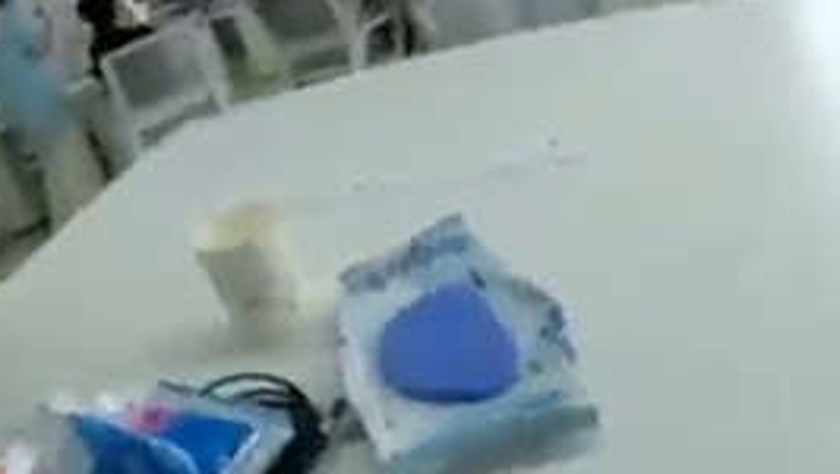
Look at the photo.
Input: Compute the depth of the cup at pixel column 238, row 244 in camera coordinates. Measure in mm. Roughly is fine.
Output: 425
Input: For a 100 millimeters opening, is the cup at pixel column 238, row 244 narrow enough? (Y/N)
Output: Y
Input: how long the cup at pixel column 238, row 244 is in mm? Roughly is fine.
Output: 99
